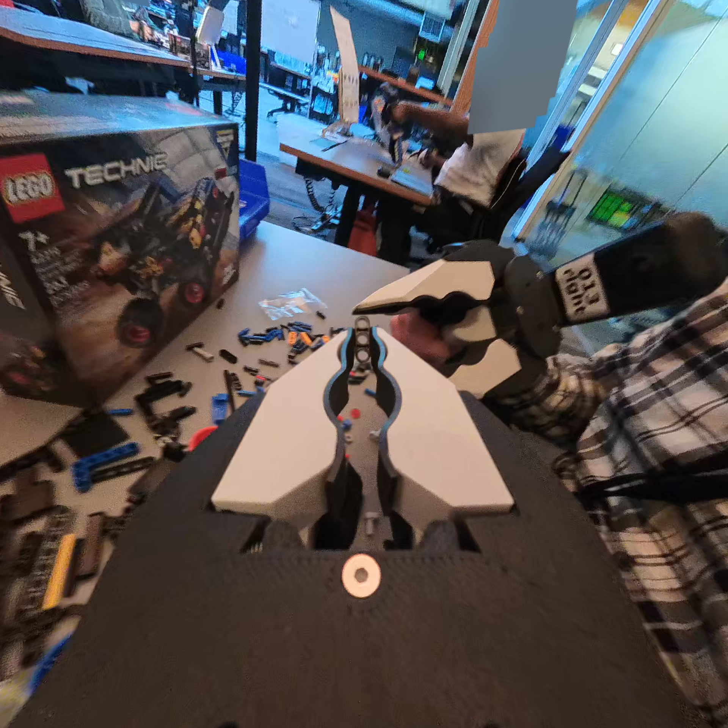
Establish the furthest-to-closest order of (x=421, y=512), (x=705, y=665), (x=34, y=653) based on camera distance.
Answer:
(x=705, y=665) > (x=34, y=653) > (x=421, y=512)

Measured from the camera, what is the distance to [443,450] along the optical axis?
75 millimetres

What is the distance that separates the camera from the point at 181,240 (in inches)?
11.59

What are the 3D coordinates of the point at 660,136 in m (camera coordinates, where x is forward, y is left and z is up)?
(2.295, -2.226, 1.708)

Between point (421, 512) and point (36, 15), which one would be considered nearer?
point (421, 512)

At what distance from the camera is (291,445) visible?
77mm

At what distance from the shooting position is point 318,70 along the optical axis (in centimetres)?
464.4

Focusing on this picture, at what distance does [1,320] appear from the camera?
0.648 ft

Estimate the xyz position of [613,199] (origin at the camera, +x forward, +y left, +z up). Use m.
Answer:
(3.303, -2.700, 1.777)

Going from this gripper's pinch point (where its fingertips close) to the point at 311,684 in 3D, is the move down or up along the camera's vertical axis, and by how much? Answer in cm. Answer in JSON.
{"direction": "down", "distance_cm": 5.6}

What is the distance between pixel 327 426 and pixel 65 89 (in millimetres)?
2862

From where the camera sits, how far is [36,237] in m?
0.174

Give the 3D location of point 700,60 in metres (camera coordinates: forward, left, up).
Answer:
(2.164, -2.382, 2.150)

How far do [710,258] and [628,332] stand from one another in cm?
326.2

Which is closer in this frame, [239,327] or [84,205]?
[84,205]

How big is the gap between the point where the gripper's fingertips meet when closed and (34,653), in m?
0.235

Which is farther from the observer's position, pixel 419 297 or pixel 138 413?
pixel 138 413

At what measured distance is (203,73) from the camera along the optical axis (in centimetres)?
234.7

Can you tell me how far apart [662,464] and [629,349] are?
152 mm

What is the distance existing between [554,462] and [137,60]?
2972 millimetres

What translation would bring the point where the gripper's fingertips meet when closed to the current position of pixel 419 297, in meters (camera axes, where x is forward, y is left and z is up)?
(0.013, -0.030, 0.020)

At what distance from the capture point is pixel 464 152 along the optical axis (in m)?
1.705

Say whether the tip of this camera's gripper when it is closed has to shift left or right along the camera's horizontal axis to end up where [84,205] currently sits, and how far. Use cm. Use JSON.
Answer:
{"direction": "left", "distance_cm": 17.7}

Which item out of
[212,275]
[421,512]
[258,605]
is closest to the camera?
[258,605]

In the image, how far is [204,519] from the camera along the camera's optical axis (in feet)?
0.200

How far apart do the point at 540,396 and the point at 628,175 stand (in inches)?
131.52
